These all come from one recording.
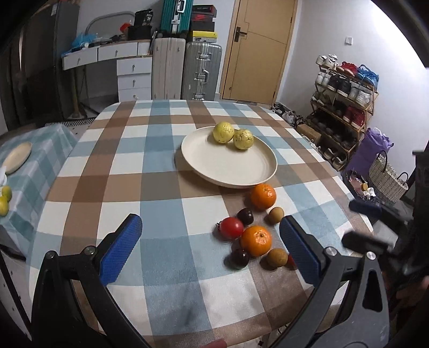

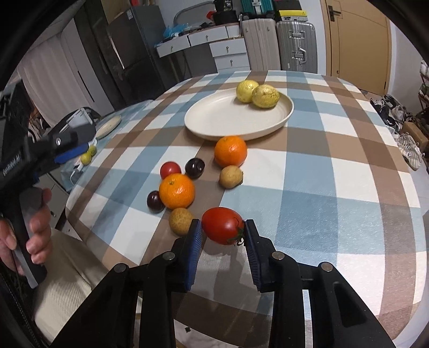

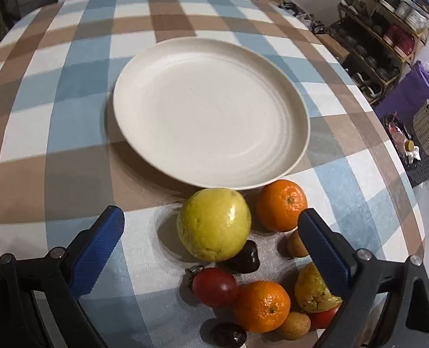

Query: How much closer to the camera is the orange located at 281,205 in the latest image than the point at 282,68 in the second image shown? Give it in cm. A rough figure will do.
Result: 120 cm
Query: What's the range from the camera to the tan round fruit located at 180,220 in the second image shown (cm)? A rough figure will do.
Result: about 17 cm
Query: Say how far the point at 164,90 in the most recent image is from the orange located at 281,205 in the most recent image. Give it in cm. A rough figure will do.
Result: about 20 cm
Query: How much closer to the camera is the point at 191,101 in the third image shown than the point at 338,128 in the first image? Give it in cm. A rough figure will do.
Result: 131 cm
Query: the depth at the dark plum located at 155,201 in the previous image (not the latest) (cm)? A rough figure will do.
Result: about 20 cm
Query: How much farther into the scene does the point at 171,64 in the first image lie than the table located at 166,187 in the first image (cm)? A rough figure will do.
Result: about 119 cm
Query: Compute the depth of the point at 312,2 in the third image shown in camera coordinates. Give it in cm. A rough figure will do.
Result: about 188 cm
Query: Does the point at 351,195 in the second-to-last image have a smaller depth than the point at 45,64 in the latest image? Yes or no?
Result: yes
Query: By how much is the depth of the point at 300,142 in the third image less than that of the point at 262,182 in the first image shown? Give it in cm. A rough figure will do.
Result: 9 cm
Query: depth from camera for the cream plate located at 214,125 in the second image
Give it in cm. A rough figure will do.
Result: about 32 cm
